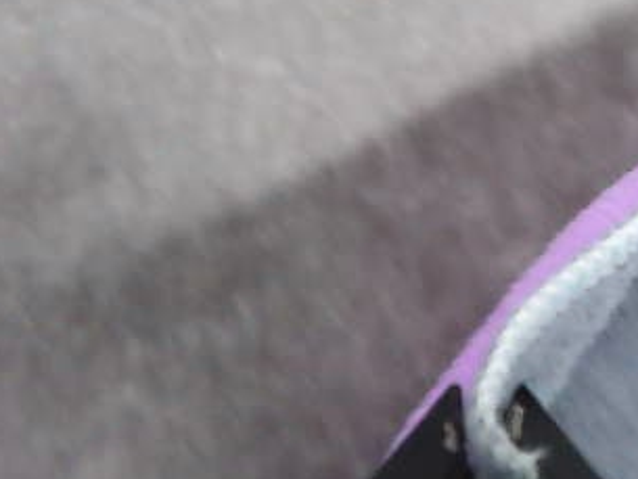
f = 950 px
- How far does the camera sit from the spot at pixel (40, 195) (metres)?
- 0.128 m.
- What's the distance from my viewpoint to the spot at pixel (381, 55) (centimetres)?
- 14.8 cm.
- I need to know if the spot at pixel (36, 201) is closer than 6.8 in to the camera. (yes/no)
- Yes.
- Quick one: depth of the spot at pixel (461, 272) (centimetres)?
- 15.2 cm.
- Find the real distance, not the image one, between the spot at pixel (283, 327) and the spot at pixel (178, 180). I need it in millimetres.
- 25 mm.
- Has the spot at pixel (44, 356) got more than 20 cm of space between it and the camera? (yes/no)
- No.
